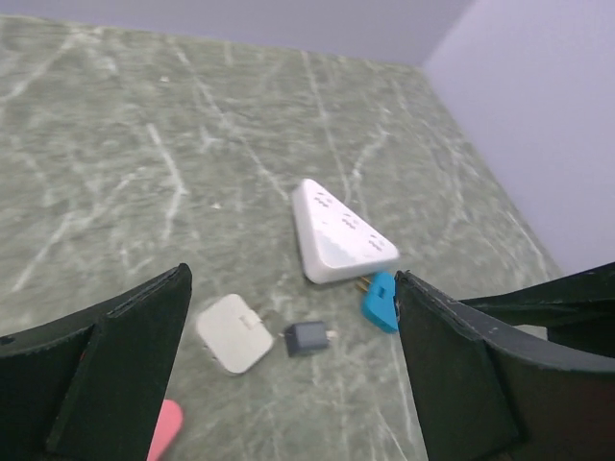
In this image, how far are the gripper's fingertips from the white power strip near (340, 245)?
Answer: ~269 millimeters
